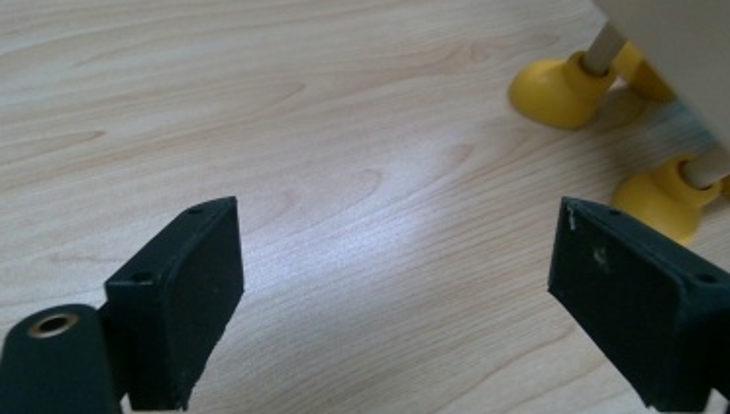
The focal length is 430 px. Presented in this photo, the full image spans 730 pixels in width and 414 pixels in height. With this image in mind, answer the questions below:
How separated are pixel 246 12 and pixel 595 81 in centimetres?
19.1

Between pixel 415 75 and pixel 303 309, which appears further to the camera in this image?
pixel 415 75

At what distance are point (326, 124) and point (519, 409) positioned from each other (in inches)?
5.82

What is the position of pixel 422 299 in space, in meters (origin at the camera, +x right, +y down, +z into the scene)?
(0.024, 0.038, 0.176)

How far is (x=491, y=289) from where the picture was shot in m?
0.181

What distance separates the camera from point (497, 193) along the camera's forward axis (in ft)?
0.670

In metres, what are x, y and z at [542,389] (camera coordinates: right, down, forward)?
(0.068, 0.070, 0.165)

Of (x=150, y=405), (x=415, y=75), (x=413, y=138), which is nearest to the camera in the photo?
(x=150, y=405)

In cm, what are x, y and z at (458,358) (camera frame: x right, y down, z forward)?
(3.6, 5.8, 16.6)

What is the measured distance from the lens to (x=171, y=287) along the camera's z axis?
68mm

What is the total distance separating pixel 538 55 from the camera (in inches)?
9.92

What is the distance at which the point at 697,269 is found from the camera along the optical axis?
6.8cm

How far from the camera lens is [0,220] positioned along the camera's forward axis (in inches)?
6.65

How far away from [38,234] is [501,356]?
0.629 feet

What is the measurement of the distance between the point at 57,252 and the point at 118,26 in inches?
5.12

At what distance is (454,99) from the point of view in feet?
0.750

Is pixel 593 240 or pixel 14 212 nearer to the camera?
pixel 593 240

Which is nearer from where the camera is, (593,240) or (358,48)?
(593,240)

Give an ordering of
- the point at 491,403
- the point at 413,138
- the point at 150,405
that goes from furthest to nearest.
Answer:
the point at 413,138
the point at 491,403
the point at 150,405

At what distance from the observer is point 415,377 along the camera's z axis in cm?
16.1

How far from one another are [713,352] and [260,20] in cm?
24.3

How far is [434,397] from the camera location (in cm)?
15.9

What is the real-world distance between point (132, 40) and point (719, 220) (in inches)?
12.29
